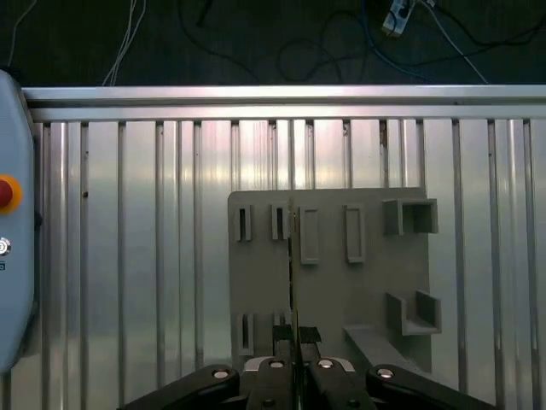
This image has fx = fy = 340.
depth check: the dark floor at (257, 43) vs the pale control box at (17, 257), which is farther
The dark floor.
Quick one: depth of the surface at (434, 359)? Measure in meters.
0.353m.
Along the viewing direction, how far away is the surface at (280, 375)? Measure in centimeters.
10.5cm.
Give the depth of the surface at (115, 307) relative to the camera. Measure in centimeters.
35.0cm.
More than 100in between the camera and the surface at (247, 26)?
No.
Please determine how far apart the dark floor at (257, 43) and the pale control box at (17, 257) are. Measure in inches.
43.6in.
